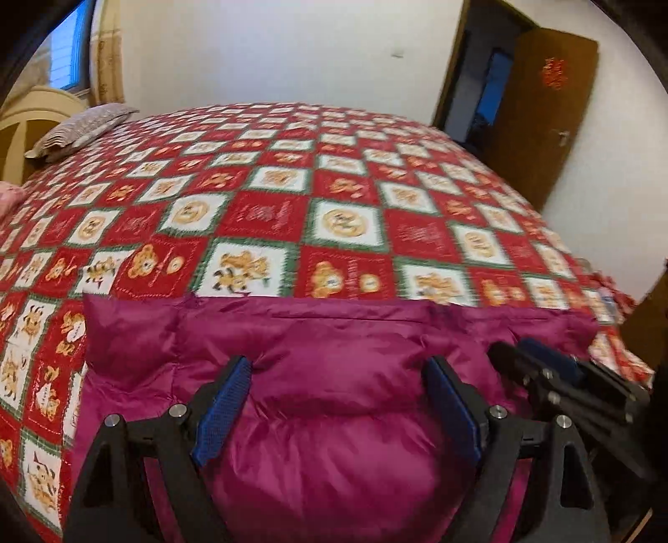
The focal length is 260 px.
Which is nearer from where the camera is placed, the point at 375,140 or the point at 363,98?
the point at 375,140

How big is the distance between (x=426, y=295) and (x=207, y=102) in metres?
2.114

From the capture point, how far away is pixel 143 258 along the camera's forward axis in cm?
21.2

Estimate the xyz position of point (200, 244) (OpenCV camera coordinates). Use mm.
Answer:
(-142, -44, 239)

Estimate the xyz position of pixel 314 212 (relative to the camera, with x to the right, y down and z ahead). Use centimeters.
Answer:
(-2.7, -9.0, 29.8)

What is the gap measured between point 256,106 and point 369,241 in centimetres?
96.1

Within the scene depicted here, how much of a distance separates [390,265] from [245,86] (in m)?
1.979

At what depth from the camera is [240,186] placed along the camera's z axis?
32.1 cm

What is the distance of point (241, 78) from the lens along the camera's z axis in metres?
1.321

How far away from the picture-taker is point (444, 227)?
33.3 cm

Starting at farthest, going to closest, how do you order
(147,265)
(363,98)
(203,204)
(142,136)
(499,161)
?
1. (499,161)
2. (363,98)
3. (142,136)
4. (203,204)
5. (147,265)

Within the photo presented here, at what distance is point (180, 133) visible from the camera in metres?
0.514

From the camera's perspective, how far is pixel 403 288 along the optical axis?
24.4cm

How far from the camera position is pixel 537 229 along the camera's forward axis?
0.416m

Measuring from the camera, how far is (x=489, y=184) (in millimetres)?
523

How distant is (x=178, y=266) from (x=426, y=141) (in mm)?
763

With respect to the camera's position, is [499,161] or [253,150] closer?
[253,150]

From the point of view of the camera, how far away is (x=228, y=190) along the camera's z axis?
0.311 m

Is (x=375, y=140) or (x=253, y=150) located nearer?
(x=253, y=150)

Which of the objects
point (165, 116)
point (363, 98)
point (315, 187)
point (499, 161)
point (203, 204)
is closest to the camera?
point (203, 204)

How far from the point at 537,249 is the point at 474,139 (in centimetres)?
405.0

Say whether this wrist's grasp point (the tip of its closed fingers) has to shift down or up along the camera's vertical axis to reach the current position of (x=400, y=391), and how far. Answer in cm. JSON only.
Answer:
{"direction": "down", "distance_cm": 2.6}

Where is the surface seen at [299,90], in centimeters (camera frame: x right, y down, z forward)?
(-27.7, -146.8, 148.8)

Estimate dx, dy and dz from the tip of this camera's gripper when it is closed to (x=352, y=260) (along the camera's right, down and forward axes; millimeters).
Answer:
(17, -62, 127)

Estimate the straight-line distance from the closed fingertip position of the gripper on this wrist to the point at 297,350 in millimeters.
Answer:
34

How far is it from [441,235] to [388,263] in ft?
0.356

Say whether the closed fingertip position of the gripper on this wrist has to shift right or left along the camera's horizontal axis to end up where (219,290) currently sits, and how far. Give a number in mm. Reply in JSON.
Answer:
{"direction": "left", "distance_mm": 101}
